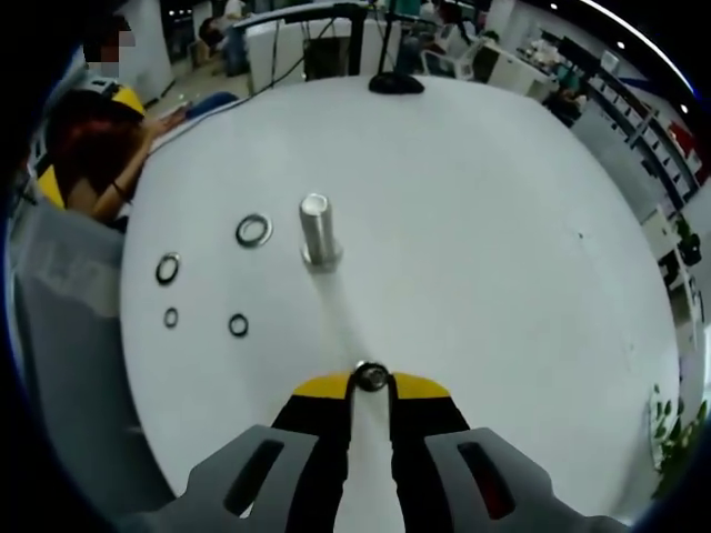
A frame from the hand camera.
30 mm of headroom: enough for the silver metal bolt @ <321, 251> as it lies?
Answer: nope
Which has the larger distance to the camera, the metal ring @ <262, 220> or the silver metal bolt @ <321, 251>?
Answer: the metal ring
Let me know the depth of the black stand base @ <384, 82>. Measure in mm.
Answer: roughly 316 mm
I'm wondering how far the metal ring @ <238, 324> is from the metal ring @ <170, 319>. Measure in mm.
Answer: roughly 75 mm
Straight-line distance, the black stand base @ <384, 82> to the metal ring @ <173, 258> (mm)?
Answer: roughly 415 mm
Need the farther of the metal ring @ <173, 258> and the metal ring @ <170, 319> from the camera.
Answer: the metal ring @ <173, 258>
